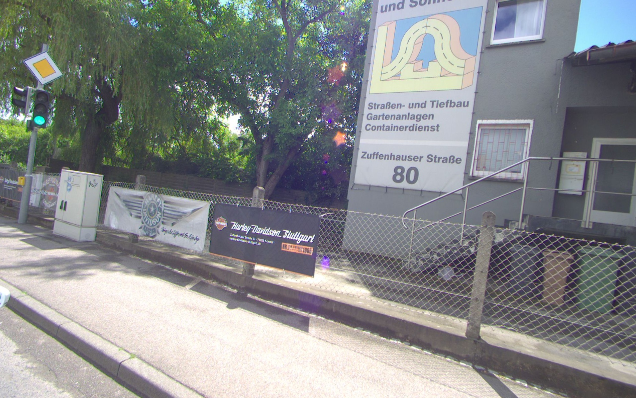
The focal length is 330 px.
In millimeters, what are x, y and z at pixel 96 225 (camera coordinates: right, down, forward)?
(-4601, 534, 6870)

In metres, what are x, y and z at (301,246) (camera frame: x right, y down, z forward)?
(-0.23, 0.62, 4.44)

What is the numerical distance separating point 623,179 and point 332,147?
387 inches

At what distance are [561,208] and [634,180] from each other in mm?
2412

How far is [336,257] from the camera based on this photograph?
8174 millimetres

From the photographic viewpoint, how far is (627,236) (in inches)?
217

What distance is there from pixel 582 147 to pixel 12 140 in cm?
3973

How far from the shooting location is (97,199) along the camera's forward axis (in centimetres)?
686

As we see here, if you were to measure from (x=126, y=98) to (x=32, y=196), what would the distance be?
25.2 ft

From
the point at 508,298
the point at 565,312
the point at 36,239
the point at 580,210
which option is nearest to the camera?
the point at 565,312

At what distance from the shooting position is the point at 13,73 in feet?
49.3

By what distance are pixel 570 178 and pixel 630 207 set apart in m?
2.24

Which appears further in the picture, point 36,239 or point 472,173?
point 472,173

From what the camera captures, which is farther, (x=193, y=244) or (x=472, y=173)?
(x=472, y=173)

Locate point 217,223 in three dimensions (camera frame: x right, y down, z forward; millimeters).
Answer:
(-1604, 380, 5246)

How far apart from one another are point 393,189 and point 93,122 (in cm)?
1695

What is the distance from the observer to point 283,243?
460 cm

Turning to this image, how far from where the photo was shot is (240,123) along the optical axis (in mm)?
16561

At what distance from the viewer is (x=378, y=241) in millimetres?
9314

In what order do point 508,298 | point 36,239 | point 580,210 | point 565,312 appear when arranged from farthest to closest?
1. point 580,210
2. point 36,239
3. point 508,298
4. point 565,312

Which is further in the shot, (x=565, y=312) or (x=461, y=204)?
(x=461, y=204)

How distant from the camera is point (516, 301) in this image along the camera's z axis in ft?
18.8

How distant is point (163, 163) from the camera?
20.8m
